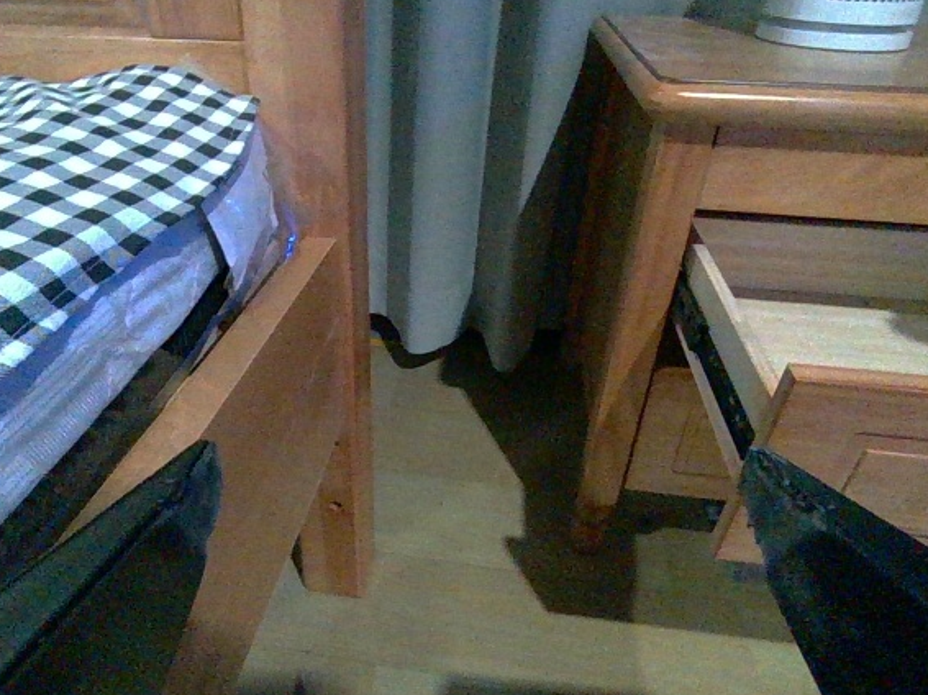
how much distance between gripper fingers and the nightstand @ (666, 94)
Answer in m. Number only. 0.396
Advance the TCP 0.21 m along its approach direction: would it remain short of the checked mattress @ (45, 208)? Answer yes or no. no
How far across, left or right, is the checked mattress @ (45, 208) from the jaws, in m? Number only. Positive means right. -0.147
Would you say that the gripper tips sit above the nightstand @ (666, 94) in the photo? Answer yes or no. no
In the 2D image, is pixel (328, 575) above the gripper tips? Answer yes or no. no
